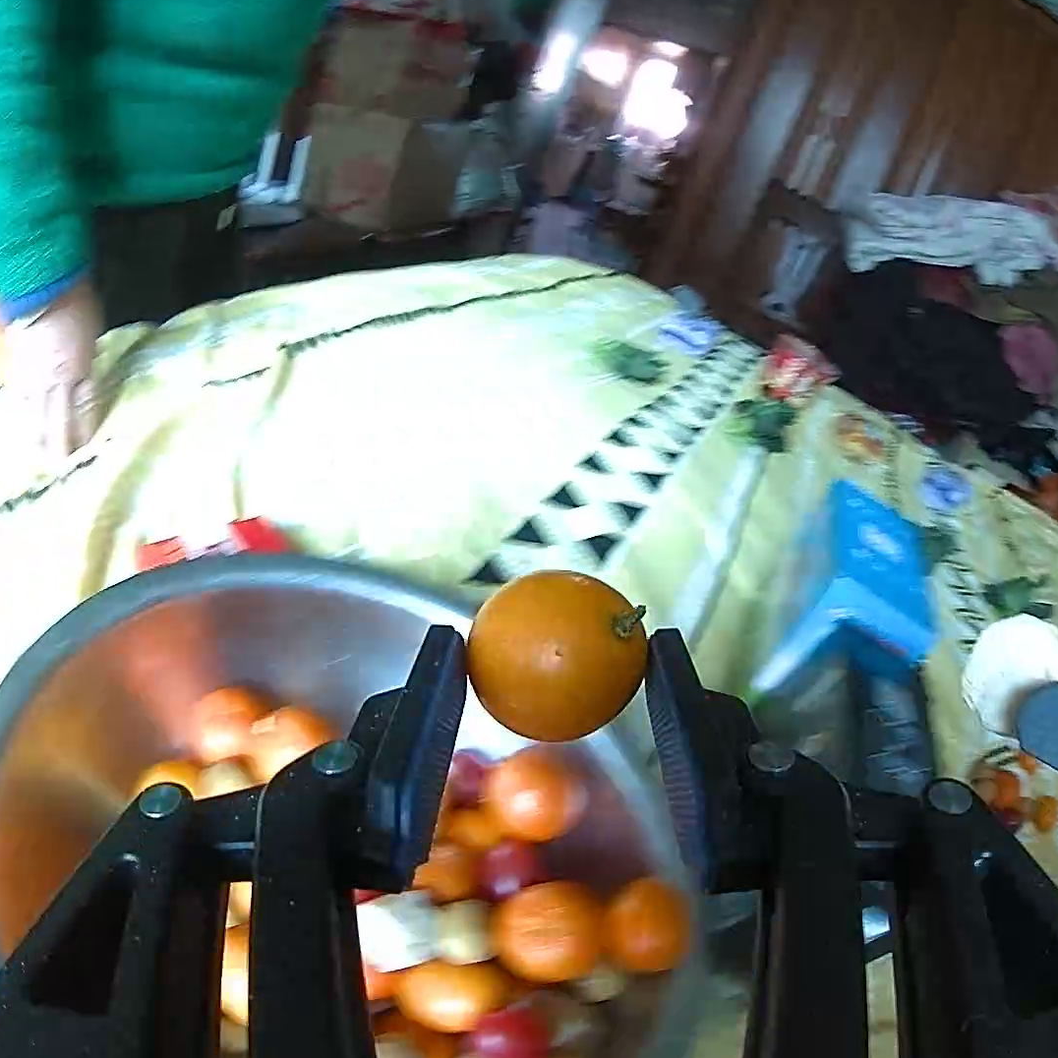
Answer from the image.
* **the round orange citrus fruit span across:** 36 mm
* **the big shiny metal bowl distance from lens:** 168 mm
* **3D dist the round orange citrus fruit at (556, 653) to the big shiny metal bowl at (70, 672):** 204 mm
